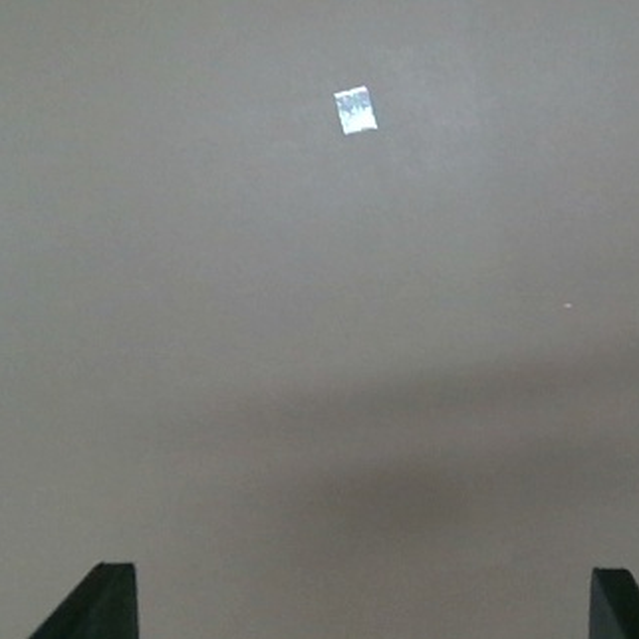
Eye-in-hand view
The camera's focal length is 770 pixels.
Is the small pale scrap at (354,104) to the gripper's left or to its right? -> I'm going with left.
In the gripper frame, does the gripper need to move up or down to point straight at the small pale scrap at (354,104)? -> You'd move up.
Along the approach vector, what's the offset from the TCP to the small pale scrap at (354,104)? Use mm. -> 404 mm from the fingertips.
